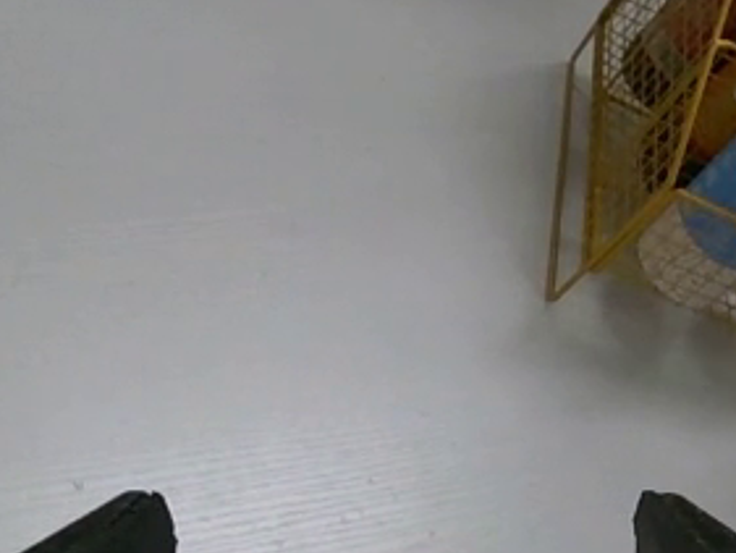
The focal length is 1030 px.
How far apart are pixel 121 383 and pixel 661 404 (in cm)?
30.2

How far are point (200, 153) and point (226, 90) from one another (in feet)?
0.16

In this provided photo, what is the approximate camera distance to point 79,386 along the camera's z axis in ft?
1.49

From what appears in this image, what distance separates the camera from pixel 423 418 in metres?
0.51

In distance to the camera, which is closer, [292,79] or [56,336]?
[56,336]

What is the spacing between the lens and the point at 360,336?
0.52 meters

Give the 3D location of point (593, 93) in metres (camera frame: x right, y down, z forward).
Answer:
(0.145, -0.116, 0.665)

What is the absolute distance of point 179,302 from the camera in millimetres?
495

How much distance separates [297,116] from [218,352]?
0.16 metres

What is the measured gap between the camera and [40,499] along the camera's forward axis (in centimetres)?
42.0

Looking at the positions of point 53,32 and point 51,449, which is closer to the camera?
point 51,449

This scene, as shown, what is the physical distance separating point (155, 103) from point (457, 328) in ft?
0.64

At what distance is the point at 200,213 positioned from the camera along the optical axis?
20.81 inches

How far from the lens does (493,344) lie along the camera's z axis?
1.818 feet

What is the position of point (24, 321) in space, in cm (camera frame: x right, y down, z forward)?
(-15.0, 2.1, 46.1)

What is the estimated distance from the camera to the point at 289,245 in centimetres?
53.9

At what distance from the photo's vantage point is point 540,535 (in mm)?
498

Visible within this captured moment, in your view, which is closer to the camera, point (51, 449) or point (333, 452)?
point (51, 449)

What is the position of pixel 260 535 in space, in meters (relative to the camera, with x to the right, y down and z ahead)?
(-0.047, 0.114, 0.445)

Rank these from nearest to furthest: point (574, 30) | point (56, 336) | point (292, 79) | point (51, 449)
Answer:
point (51, 449)
point (56, 336)
point (292, 79)
point (574, 30)

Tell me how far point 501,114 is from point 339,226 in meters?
0.16

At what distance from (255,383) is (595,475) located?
0.617 feet

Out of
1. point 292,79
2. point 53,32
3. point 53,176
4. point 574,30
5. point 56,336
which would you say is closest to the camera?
point 56,336
